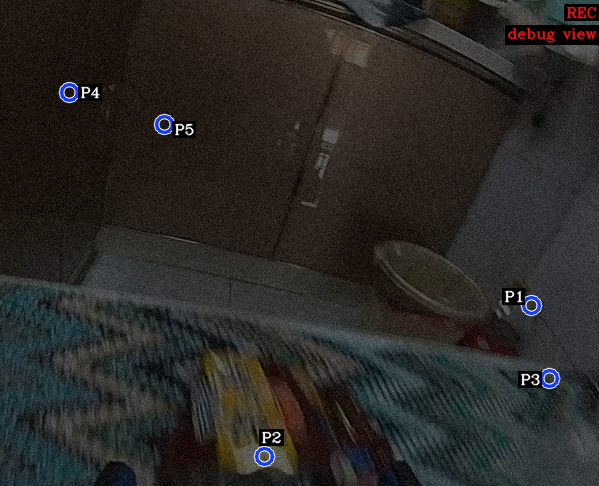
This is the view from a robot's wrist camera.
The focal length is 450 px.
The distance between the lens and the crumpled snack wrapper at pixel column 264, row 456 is 5.5 inches.
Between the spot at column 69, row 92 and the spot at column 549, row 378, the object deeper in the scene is the spot at column 69, row 92.
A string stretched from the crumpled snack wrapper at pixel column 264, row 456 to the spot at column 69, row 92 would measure 25.7 inches.
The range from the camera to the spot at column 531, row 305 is 37.6 inches.
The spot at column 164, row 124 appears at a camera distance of 38.1 inches.
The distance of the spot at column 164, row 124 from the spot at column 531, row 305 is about 37.3 inches.
